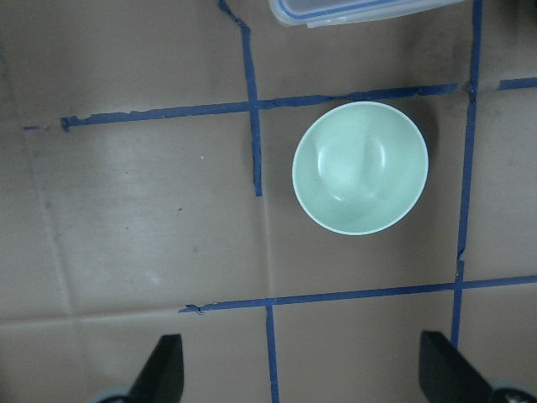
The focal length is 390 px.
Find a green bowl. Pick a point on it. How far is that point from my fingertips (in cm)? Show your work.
Where the fingertips would meet: at (298, 342), depth ≈ 16.0 cm
Green bowl: at (361, 163), depth ≈ 43.1 cm
Forward = object depth - fingertip depth = 43.1 - 16.0 = 27.1 cm
Right of the fingertips ≈ 8.9 cm
Down from the fingertips ≈ -10.0 cm
Straight-line distance = √(forward² + right² + down²) = √(27.1² + 8.9² + (-10.0)²) = 30.2 cm
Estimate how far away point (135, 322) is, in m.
0.487
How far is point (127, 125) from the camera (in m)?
0.418
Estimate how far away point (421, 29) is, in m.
0.399
